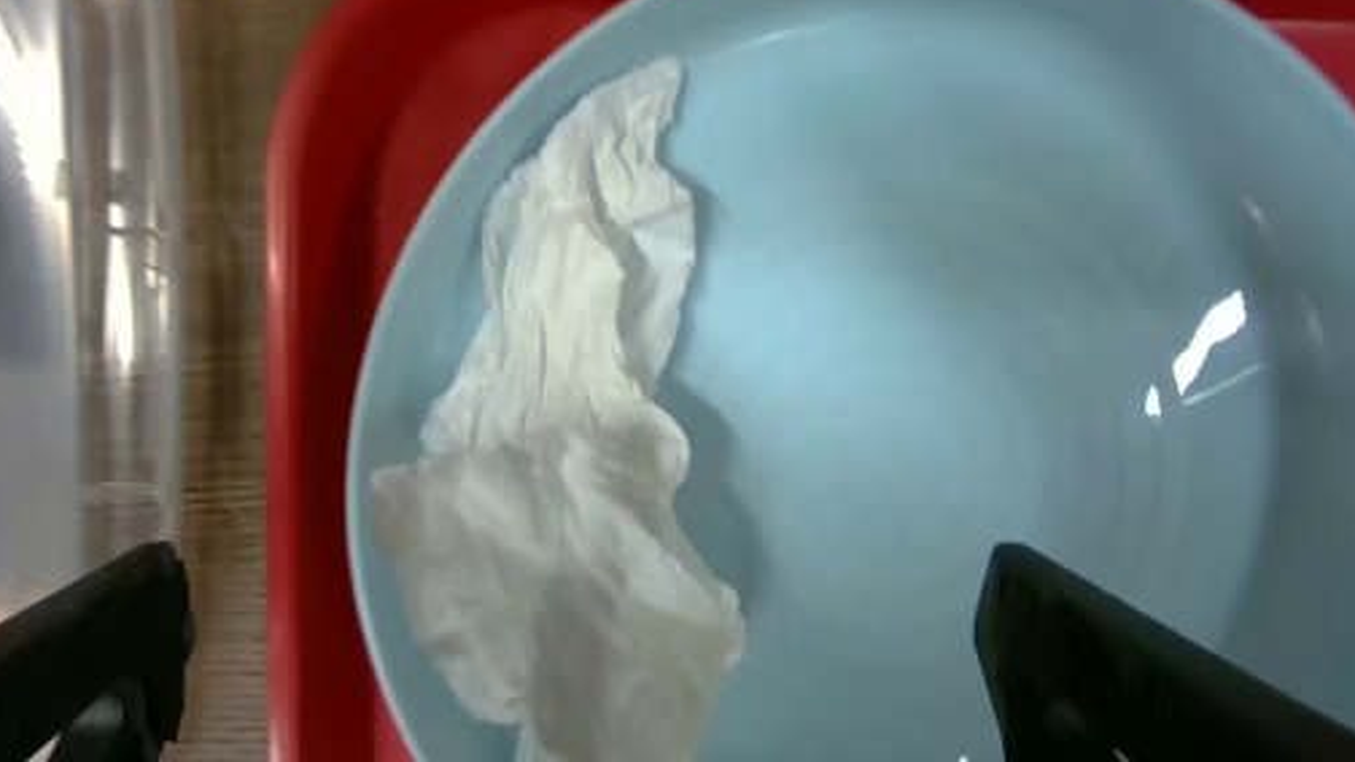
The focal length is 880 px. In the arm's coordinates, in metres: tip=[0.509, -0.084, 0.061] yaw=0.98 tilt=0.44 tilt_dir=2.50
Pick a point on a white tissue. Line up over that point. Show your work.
White tissue: at (569, 464)
Going straight down, the gripper lands at: (576, 476)
Error right in the image ~ -0.001 m
Error up in the image ~ 0.002 m
Image right, in the arm's axes = (cos(yaw), sin(yaw)) = (cos(0.98), sin(0.98)) = (0.557, 0.830)
Image up, in the arm's axes = (-sin(yaw), cos(yaw)) = (-0.830, 0.557)
Move = error right * image right + error up * image up = -0.001 * (0.557, 0.830) + 0.002 * (-0.830, 0.557) = (-0.002, 0.000) m
New position = tip + move = (0.509, -0.084) + (-0.002, 0.000) = (0.507, -0.084) m
Distance to move = sqrt((-0.002)**2 + 0.000**2) = 0.002 m
Lined up already (within 0.02 m)? 0.002 < 0.02, so yes
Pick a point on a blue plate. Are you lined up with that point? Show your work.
Blue plate: at (995, 254)
Going straight down, the gripper lands at: (576, 476)
Error right in the image ~ 0.078 m
Error up in the image ~ 0.038 m
Image right, in the arm's axes = (cos(yaw), sin(yaw)) = (cos(0.98), sin(0.98)) = (0.557, 0.830)
Image up, in the arm's axes = (-sin(yaw), cos(yaw)) = (-0.830, 0.557)
Move = error right * image right + error up * image up = 0.078 * (0.557, 0.830) + 0.038 * (-0.830, 0.557) = (0.012, 0.086) m
New position = tip + move = (0.509, -0.084) + (0.012, 0.086) = (0.521, 0.002) m
Distance to move = sqrt(0.012**2 + 0.086**2) = 0.087 m
Lined up (within 0.02 m)? 0.087 >= 0.02, so no
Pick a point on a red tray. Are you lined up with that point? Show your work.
Red tray: at (338, 197)
Going straight down, the gripper lands at: (576, 476)
Error right in the image ~ -0.042 m
Error up in the image ~ 0.046 m
Image right, in the arm's axes = (cos(yaw), sin(yaw)) = (cos(0.98), sin(0.98)) = (0.557, 0.830)
Image up, in the arm's axes = (-sin(yaw), cos(yaw)) = (-0.830, 0.557)
Move = error right * image right + error up * image up = -0.042 * (0.557, 0.830) + 0.046 * (-0.830, 0.557) = (-0.062, -0.009) m
New position = tip + move = (0.509, -0.084) + (-0.062, -0.009) = (0.447, -0.093) m
Distance to move = sqrt((-0.062)**2 + (-0.009)**2) = 0.063 m
Lined up (within 0.02 m)? 0.063 >= 0.02, so no
